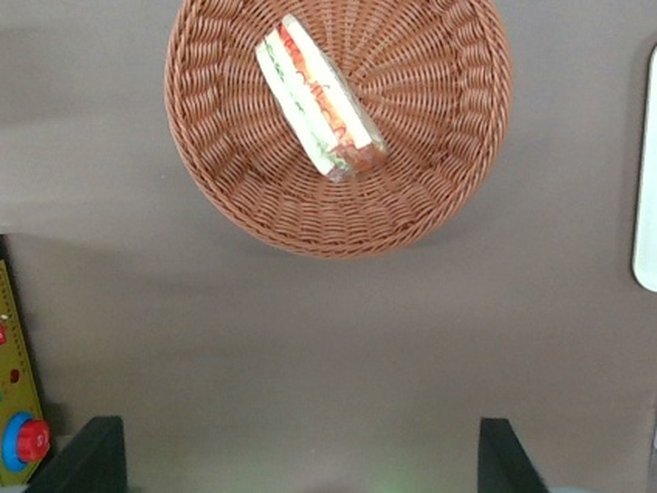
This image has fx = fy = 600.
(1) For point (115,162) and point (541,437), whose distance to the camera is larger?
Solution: Point (541,437)
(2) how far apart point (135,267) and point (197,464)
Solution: Roughly 25.5 cm
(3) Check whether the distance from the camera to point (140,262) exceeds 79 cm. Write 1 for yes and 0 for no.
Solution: 0
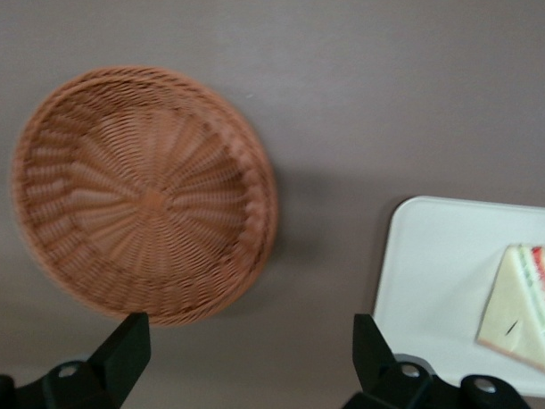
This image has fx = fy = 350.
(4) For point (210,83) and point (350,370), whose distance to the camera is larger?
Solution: Point (350,370)
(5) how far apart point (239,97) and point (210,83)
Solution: Roughly 3.6 cm
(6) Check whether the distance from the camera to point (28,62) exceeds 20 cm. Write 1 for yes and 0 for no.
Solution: 1
